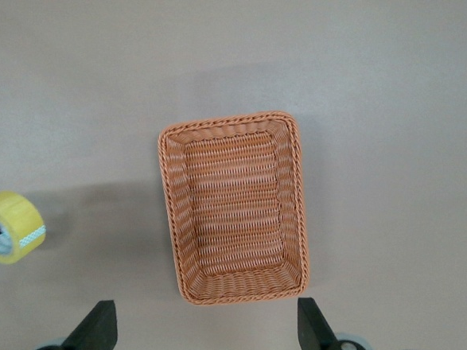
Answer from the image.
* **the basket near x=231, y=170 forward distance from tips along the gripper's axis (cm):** 44
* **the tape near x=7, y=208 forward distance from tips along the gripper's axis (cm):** 26
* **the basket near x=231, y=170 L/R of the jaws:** right
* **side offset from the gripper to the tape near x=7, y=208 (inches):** 11 left
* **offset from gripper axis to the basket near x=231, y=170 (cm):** 2 right, 5 up
